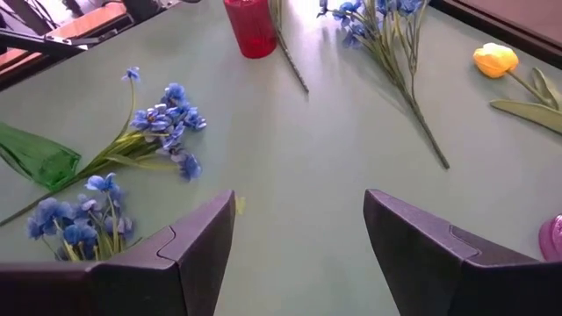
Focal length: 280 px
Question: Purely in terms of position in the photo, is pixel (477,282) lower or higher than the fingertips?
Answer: lower

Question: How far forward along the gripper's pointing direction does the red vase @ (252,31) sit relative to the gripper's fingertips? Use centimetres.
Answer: 34.4 centimetres

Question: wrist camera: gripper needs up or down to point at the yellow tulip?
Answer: up

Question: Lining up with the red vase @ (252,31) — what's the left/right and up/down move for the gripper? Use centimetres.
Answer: left 5.0 centimetres / up 7.9 centimetres

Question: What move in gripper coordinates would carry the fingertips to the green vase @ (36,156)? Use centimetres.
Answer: left 30.7 centimetres / down 6.7 centimetres / forward 22.3 centimetres

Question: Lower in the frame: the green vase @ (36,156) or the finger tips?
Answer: the finger tips

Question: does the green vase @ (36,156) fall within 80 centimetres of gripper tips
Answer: yep

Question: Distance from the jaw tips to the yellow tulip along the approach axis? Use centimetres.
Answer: 25.0 centimetres

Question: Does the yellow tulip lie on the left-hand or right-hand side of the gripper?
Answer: right

